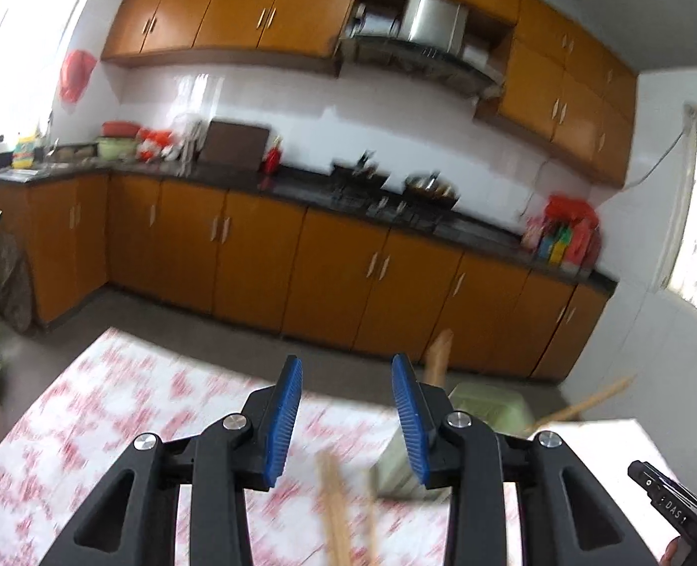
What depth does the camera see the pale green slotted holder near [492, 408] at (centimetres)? About 29.1 cm
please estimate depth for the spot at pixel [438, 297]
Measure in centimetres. About 145.7 cm
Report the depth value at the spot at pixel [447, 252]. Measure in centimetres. About 137.3 cm
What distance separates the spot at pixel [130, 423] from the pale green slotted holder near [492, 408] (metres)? About 0.421 m
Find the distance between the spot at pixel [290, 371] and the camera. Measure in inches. About 4.2 in
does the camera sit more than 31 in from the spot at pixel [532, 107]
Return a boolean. True
